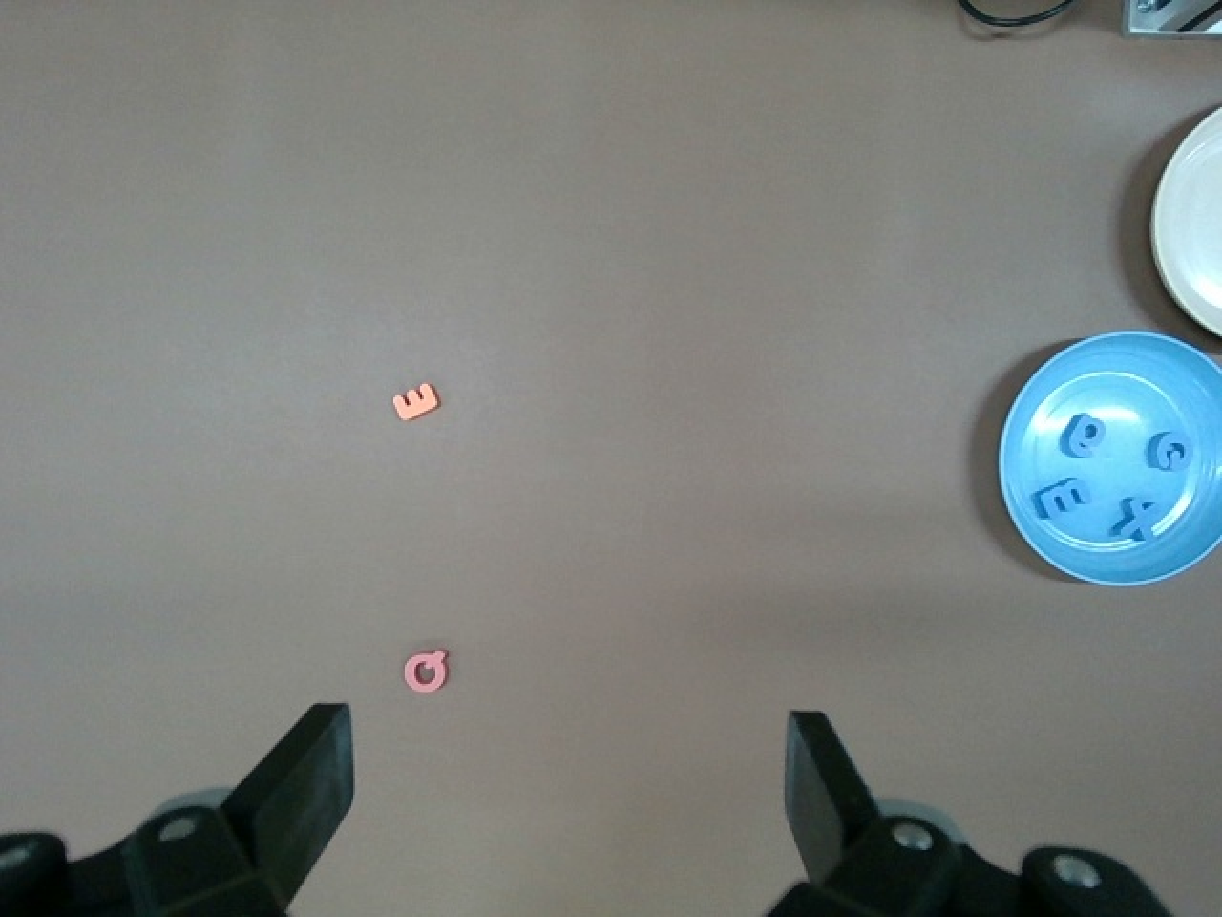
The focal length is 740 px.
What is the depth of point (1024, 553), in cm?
59.5
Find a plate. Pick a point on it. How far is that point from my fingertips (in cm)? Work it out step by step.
Where the fingertips would meet: pixel (570, 746), depth ≈ 16.4 cm
Plate: pixel (1110, 459), depth ≈ 58.6 cm
Ahead = object depth - fingertip depth = 58.6 - 16.4 = 42.2 cm
Right of the fingertips ≈ 40.4 cm
Down from the fingertips ≈ -6.8 cm
Total distance = √(ahead² + right² + down²) = √(42.2² + 40.4² + (-6.8)²) = 58.8 cm
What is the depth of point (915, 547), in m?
0.60
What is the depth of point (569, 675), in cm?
60.2
